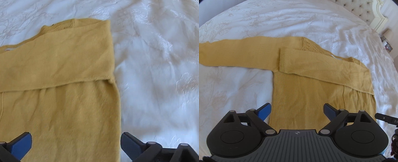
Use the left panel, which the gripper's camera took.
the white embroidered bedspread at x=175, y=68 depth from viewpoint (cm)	22.5
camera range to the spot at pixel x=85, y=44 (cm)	26.4
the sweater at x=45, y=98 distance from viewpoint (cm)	21.9
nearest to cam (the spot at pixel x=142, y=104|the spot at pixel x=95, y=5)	spot at pixel x=142, y=104
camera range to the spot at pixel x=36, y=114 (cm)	20.6
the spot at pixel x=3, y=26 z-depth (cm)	36.3
